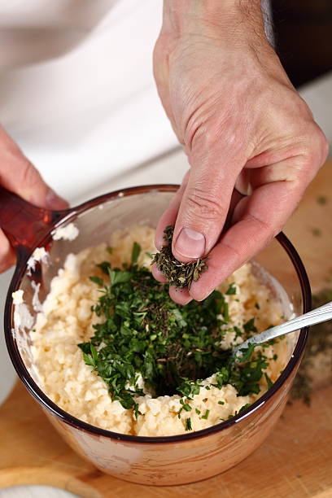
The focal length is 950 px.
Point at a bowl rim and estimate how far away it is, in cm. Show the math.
Location: (136, 438)
Opposite edges: (4, 325), (307, 338)
Size in pixels = sqrt((307 - 4)^2 + (338 - 325)^2) = 303 px
True size ≈ 17.0 cm
Depth = focal length * true size / size in pixels = 950 * 17.0 / 303 = 53.3 cm
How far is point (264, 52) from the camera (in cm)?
55.1
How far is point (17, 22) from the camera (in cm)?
64.4
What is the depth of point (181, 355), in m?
0.562
